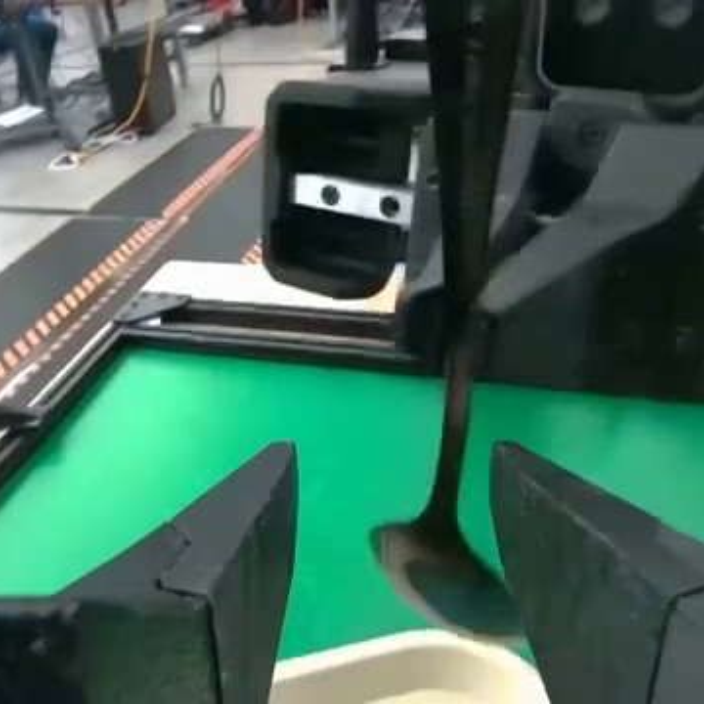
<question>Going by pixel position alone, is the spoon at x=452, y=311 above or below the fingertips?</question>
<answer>above</answer>
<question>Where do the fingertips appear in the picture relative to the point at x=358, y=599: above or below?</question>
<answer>above</answer>
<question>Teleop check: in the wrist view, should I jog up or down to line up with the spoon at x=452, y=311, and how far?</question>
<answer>26 mm up</answer>
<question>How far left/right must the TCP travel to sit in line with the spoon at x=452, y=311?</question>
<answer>9 mm right</answer>
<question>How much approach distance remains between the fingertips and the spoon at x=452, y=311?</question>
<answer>7 mm</answer>
